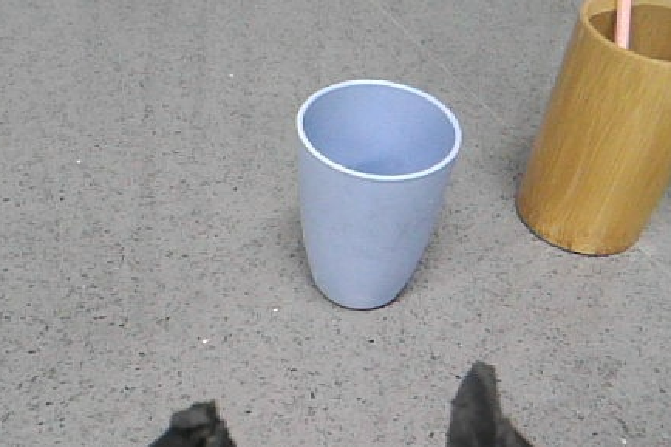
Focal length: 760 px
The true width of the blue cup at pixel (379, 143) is sixty-nine millimetres.
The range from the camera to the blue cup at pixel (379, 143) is four hundred seven millimetres.
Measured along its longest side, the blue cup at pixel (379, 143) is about one hundred eighteen millimetres.
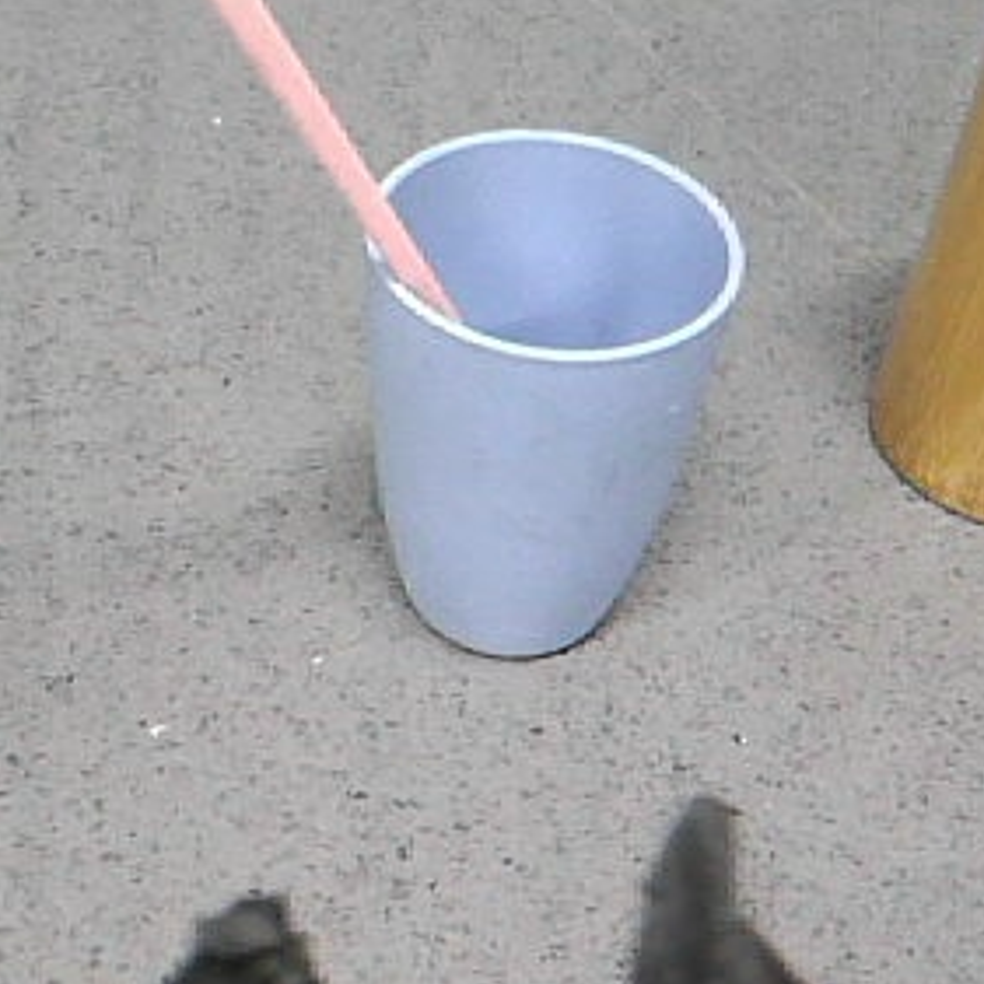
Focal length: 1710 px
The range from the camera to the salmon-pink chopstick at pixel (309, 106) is two hundred ninety-seven millimetres.
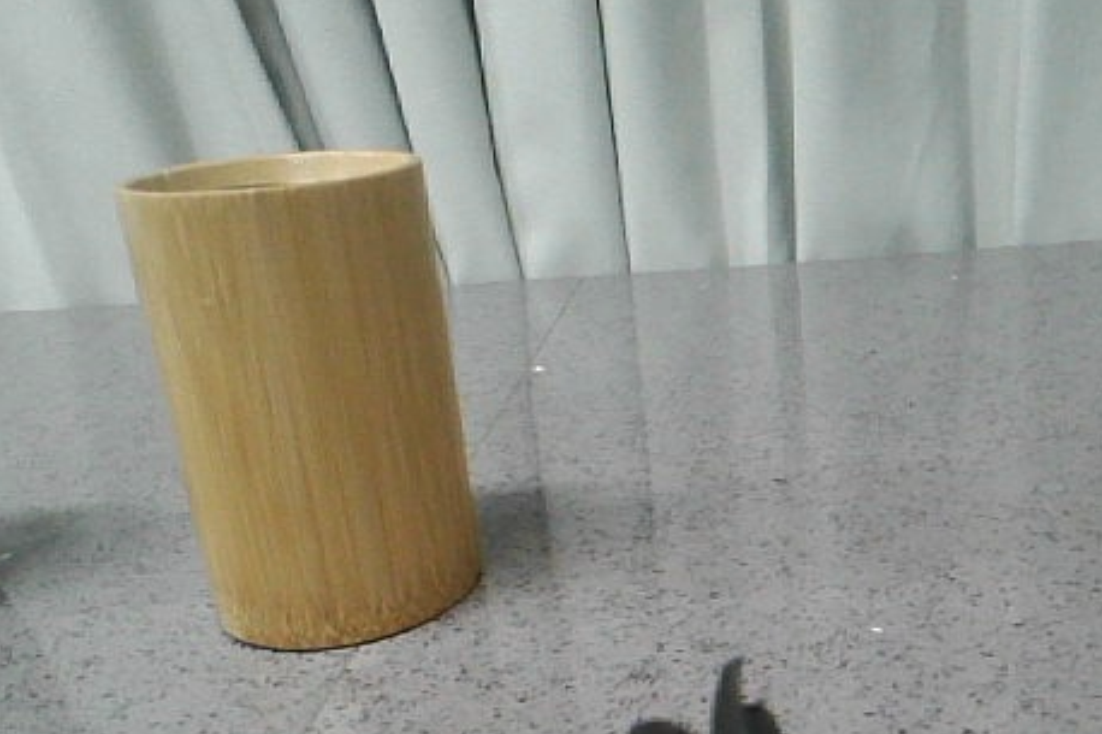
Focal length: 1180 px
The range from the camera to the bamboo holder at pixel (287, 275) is three hundred three millimetres.
